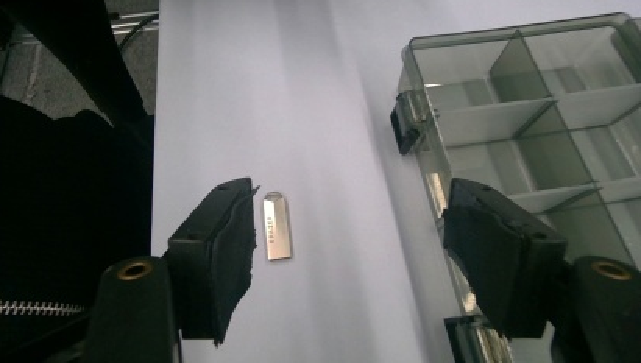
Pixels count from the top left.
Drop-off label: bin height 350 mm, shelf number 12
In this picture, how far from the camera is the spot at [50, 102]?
Approximately 86.9cm

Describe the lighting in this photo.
Dim, with soft shadows

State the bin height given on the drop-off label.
The bin height on the label is 350 mm.

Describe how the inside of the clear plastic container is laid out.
It is split by thin dividers into a grid of rectangular compartments.

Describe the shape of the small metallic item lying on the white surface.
It is a slim, elongated rectangle with one tapered end.

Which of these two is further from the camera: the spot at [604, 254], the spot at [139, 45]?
The spot at [139, 45]

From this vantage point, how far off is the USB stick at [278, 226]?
Approximately 18.7cm

